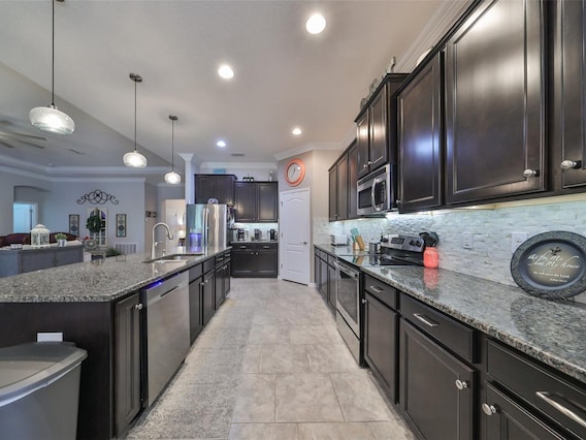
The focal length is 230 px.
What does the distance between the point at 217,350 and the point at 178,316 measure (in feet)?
2.28

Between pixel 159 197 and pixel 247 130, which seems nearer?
pixel 247 130

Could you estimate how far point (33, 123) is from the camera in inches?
78.3

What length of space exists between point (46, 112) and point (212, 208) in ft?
10.7

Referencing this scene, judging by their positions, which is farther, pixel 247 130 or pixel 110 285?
pixel 247 130

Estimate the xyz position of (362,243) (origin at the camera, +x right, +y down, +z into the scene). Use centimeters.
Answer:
(106, 35, 348)

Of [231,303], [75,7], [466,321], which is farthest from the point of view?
[231,303]

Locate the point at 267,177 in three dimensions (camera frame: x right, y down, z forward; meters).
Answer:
(-0.68, -1.18, 6.32)

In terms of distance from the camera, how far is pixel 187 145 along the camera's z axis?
4.93 meters

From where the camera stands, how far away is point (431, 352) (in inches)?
43.4

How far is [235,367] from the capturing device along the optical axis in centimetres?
210

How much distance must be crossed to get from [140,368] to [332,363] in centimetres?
154

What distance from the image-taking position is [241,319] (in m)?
3.14

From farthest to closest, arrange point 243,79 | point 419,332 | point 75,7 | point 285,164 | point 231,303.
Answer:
1. point 285,164
2. point 231,303
3. point 243,79
4. point 75,7
5. point 419,332

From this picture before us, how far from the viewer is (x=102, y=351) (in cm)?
121

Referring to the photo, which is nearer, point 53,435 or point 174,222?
point 53,435

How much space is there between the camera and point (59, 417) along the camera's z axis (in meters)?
1.03

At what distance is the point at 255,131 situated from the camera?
165 inches

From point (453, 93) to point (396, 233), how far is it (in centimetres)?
160

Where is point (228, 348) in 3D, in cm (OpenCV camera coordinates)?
(-67, 133, 241)

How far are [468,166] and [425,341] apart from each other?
94 cm

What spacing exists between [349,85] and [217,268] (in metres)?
2.98

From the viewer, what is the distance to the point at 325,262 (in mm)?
3607
